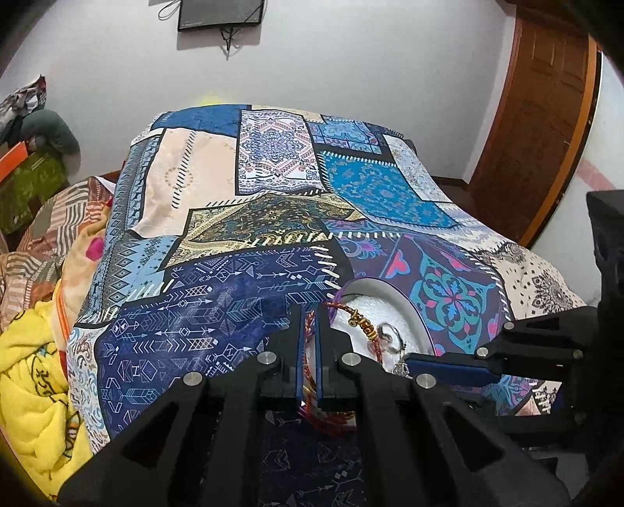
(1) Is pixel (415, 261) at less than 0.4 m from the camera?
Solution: Yes
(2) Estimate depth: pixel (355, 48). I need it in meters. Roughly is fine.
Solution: About 0.94 m
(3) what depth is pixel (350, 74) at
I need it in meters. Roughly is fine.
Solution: About 1.06 m
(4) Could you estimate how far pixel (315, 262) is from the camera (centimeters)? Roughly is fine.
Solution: About 19 cm
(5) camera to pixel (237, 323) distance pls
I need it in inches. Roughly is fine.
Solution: About 6 in
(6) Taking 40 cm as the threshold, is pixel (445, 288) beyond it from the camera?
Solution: No
